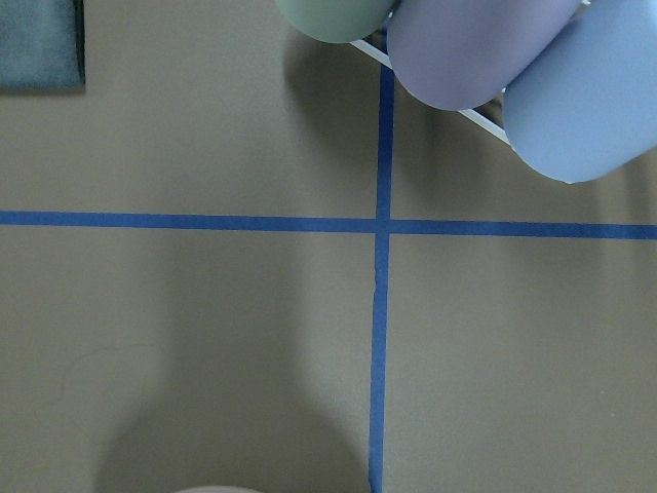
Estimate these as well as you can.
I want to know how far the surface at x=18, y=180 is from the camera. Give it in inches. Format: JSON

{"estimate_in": 13.5}

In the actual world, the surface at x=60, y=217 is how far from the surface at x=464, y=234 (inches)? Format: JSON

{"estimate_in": 11.4}

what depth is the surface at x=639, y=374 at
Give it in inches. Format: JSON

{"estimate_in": 12.9}

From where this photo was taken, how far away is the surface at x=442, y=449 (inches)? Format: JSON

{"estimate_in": 13.1}

